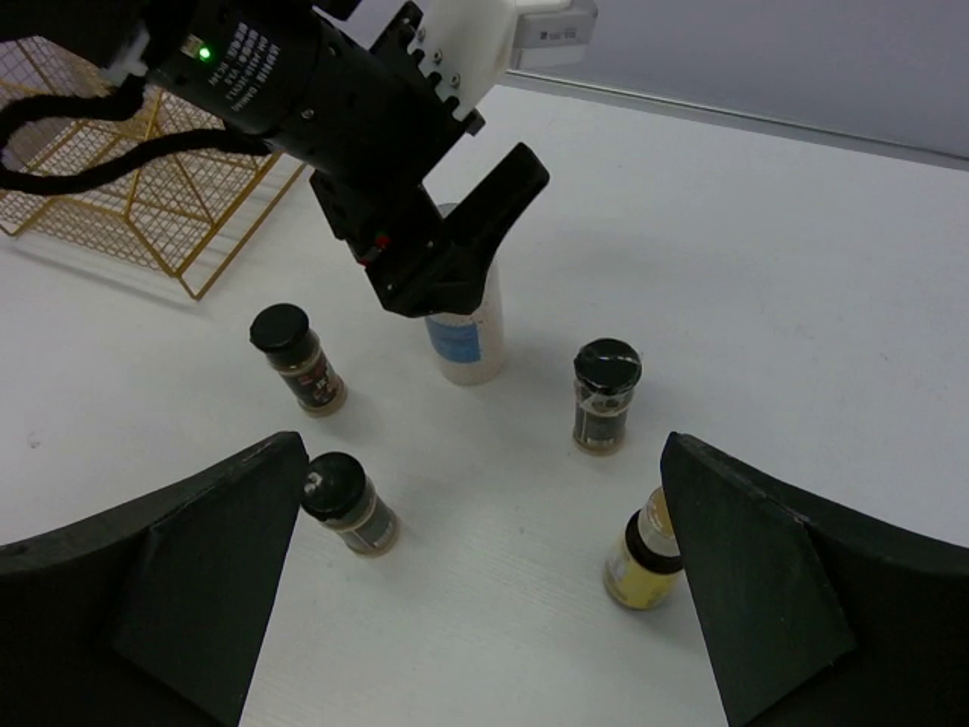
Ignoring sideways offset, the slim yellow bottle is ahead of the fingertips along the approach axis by 0.040 m.
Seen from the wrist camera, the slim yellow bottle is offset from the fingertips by 0.085 m to the right.
